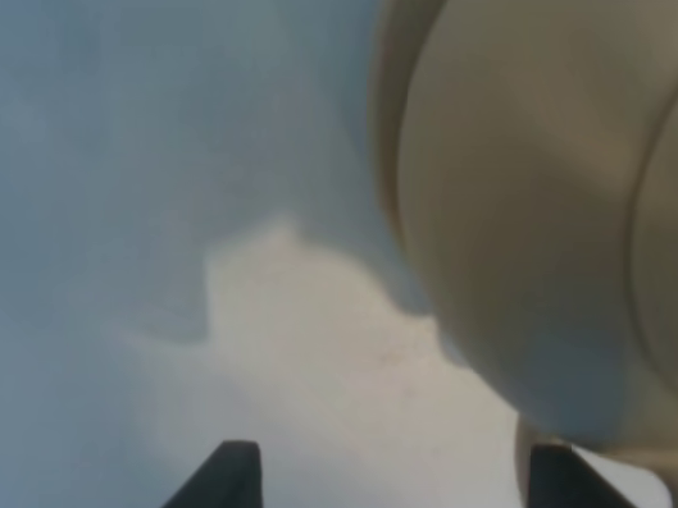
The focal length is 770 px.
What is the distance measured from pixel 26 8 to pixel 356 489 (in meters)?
0.13

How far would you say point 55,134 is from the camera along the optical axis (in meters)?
0.16

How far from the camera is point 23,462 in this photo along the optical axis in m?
0.18

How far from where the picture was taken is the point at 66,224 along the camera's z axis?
6.53 inches

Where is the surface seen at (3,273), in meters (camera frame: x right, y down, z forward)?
(-0.070, 0.004, 0.168)

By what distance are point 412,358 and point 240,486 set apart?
8.8 centimetres

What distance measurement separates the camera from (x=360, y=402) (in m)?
0.19

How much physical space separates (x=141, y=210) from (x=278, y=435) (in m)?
0.06

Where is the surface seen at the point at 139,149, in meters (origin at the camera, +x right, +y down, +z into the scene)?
(-0.041, -0.021, 0.162)

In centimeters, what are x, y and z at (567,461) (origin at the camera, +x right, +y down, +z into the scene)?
(3.2, 2.9, 10.7)

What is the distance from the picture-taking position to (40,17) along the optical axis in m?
0.15

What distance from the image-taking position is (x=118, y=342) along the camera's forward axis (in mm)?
177

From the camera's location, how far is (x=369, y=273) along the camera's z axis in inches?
6.98

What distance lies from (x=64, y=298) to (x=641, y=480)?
0.486 ft

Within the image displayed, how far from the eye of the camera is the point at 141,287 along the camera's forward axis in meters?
0.17

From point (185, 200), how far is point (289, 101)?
0.03 metres

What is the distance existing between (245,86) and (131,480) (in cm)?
9.9

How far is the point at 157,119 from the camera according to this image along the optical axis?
0.525 ft
